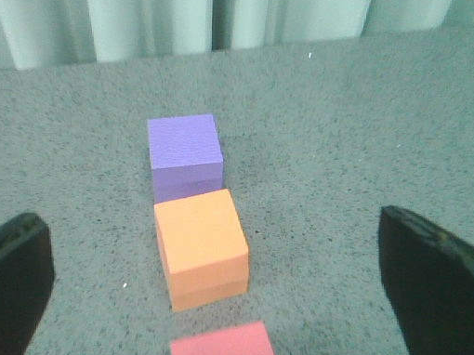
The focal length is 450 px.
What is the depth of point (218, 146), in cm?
39.0
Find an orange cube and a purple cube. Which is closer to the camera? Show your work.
Orange cube: pixel (201, 240), depth ≈ 32.1 cm
Purple cube: pixel (187, 159), depth ≈ 37.8 cm
Comparison: 32.1 < 37.8
Closer: orange cube
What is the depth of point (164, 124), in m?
0.41
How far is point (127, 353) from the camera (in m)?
0.33
